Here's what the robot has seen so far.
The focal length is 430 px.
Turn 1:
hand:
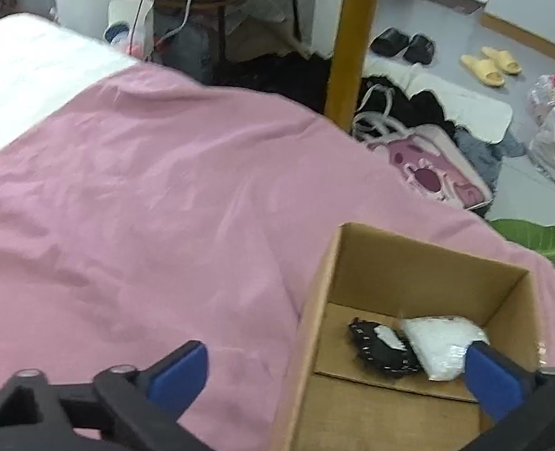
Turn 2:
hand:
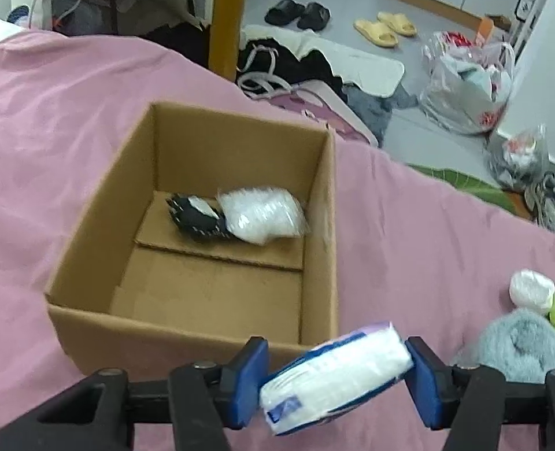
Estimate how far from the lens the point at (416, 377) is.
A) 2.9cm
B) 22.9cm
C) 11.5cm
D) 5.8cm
C
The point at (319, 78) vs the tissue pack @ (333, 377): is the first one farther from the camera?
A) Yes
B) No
A
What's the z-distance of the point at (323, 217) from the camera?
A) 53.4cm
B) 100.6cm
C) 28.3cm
C
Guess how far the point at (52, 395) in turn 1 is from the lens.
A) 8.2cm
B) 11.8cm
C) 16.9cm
A
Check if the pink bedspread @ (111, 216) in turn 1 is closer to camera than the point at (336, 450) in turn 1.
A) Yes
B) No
B
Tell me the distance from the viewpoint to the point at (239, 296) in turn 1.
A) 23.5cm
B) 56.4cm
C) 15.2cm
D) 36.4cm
D
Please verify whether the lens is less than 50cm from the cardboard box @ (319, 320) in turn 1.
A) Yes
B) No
A
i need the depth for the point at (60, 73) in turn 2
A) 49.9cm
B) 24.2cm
A
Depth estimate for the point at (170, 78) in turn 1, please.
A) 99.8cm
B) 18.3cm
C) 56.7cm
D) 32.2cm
C
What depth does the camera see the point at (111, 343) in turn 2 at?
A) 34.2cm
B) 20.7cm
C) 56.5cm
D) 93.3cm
B
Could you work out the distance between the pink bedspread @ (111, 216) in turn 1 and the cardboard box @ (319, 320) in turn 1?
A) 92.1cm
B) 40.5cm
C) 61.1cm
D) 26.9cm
D
